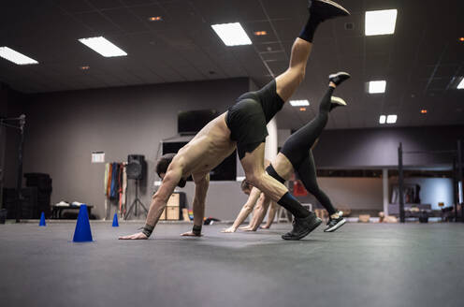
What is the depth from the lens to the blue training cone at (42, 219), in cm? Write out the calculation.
Edge pixels: (42, 211), (42, 226)
Actual size parallel to the image plane ≈ 20.4 cm
Apparent size = 226 − 211 = 15 px
Focal length ≈ 420 px
Depth = focal length × actual size ÷ apparent size = 420 × 20.4 ÷ 15 = 571.2 cm
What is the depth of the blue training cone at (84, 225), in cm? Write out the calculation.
Edge pixels: (82, 204), (82, 242)
Actual size parallel to the image plane ≈ 24.0 cm
Apparent size = 242 − 204 = 38 px
Depth = focal length × actual size ÷ apparent size = 420 × 24.0 ÷ 38 = 265.3 cm
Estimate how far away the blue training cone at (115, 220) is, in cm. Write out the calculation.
Edge pixels: (116, 213), (114, 227)
Actual size parallel to the image plane ≈ 19.6 cm
Apparent size = √((116 − 114)² + (227 − 213)²) = 14 px
Depth = focal length × actual size ÷ apparent size = 420 × 19.6 ÷ 14 = 588.0 cm
